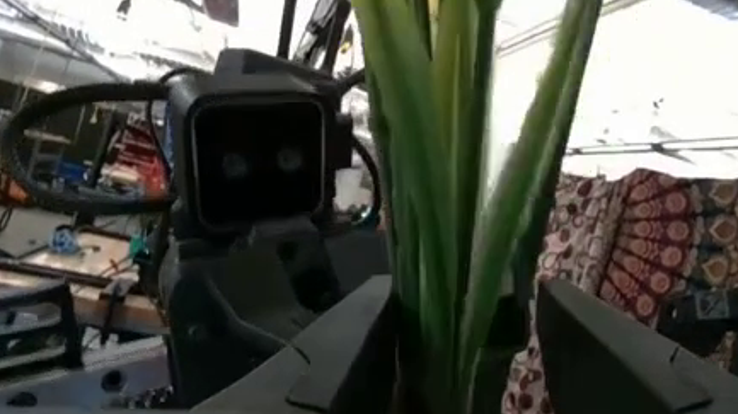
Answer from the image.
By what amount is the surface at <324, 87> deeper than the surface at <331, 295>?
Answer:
2.9 cm.
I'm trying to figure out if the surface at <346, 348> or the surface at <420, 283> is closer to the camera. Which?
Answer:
The surface at <346, 348>.
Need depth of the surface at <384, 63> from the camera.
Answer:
8.5 cm.
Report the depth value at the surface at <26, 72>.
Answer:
547.1 cm.
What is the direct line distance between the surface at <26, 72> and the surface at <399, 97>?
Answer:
638.3 cm.
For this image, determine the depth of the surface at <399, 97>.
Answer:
8.6 cm.
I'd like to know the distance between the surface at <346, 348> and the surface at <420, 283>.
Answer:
2.4 cm.
